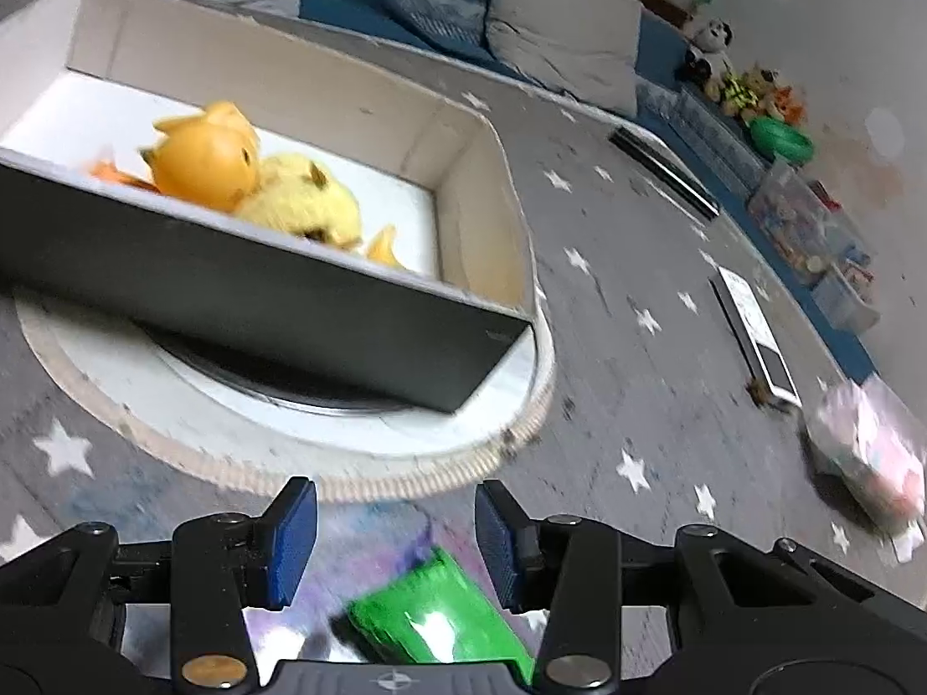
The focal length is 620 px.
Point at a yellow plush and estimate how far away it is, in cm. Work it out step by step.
Position in the image: (297, 198)
Opposite edges: (260, 185), (359, 212)
Size in the image = sqrt((359 - 260)^2 + (212 - 185)^2) = 103 px
True size: about 4.7 cm
Depth = focal length * true size / size in the image = 620 * 4.7 / 103 = 28.3 cm
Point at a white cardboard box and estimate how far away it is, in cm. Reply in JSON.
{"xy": [64, 80], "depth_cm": 32.9}
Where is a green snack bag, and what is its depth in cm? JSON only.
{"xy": [432, 613], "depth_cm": 19.9}
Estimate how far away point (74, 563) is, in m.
0.078
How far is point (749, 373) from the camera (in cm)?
46.2
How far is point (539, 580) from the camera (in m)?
0.102
